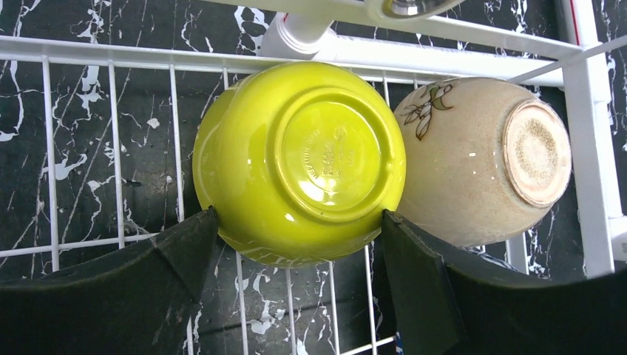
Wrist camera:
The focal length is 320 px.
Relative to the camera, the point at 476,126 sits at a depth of one hundred sixty-seven millimetres.
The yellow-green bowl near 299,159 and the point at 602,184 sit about one hundred ninety-five millimetres from each other.
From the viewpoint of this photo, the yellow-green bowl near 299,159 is one hundred thirty-two millimetres away.
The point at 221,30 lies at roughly two hundred eighteen millimetres from the camera.
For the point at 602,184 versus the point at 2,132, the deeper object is the point at 602,184.
